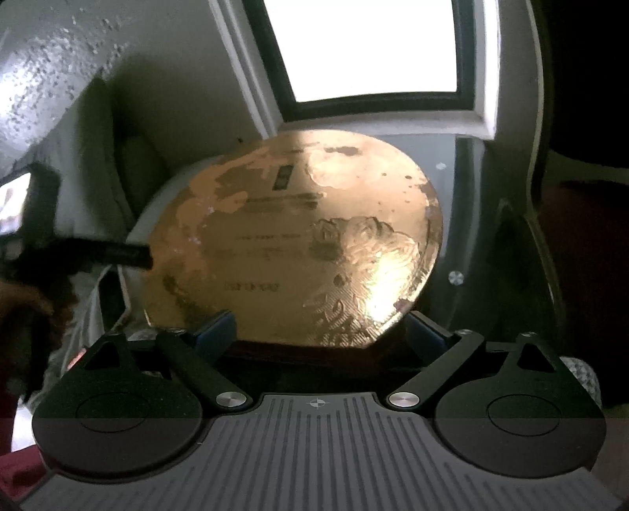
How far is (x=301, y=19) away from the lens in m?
0.498

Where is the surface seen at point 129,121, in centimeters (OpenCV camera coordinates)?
(-53.6, -37.3, 62.3)

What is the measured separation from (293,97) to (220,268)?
54.5cm

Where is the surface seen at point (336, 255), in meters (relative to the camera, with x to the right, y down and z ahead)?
(0.012, 0.000, 0.270)

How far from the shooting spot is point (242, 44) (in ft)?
1.649

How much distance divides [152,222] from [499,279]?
652 millimetres

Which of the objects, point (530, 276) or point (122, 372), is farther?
point (530, 276)

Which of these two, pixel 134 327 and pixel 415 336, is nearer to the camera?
pixel 415 336

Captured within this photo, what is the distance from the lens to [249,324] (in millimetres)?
248

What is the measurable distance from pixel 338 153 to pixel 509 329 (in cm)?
31.2

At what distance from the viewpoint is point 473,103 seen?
530mm

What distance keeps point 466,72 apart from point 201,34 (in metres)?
0.561

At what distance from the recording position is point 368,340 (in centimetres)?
21.8

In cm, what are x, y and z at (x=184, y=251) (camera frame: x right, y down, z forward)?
(-16.1, -0.5, 31.8)

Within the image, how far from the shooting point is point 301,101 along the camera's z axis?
0.667m

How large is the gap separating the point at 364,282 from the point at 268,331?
0.091m

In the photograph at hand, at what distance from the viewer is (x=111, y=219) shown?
58.8cm

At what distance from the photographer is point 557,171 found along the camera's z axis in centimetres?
36.9

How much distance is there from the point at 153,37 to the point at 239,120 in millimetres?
308

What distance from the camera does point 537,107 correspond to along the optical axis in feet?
1.120

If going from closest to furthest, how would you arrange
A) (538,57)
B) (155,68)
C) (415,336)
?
(415,336) < (538,57) < (155,68)

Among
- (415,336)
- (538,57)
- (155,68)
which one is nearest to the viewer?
(415,336)

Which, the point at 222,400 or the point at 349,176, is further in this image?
the point at 349,176
